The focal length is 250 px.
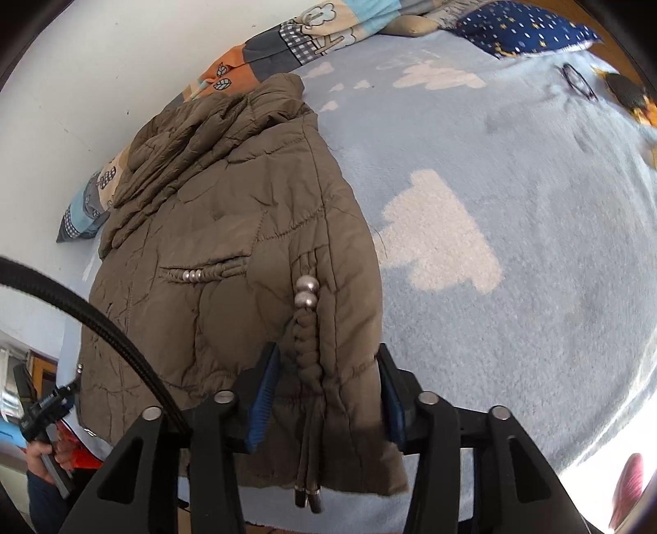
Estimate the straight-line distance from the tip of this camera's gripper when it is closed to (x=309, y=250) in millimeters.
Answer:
55

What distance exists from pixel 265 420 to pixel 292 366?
0.040 meters

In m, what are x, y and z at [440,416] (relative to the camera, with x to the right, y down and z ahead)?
(0.036, 0.041, 0.065)

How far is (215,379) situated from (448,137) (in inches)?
10.05

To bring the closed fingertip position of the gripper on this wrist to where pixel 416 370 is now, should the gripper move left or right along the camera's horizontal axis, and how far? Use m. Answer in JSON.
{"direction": "right", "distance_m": 0.047}

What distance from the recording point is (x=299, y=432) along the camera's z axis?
10.6 cm

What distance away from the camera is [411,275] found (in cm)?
14.1

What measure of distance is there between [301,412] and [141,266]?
10.04 inches

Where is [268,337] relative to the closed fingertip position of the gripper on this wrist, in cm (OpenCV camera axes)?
(-3.1, -0.8, 0.3)

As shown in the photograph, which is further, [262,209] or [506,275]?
[262,209]

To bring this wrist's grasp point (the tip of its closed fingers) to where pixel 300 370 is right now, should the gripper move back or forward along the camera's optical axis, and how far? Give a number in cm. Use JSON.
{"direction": "back", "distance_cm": 2.2}

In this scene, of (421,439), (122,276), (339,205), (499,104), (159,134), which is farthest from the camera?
(159,134)

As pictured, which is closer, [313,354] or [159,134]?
[313,354]

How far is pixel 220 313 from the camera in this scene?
0.500 feet

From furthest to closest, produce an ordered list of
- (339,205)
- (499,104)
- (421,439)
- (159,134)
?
(159,134), (499,104), (339,205), (421,439)

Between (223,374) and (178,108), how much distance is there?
1.523 ft

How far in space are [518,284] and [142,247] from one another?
382 millimetres

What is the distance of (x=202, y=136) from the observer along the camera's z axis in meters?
0.267

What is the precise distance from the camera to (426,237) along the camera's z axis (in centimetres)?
14.6

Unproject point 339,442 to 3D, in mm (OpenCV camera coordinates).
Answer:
(6, 66, 91)

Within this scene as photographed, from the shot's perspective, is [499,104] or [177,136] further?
[177,136]

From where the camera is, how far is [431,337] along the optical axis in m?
0.123

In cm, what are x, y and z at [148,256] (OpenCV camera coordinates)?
(-20.4, -3.2, 24.1)

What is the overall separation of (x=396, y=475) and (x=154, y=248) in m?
0.301

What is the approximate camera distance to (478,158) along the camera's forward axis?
0.151 m

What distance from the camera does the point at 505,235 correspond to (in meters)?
0.123

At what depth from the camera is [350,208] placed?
13.9 centimetres
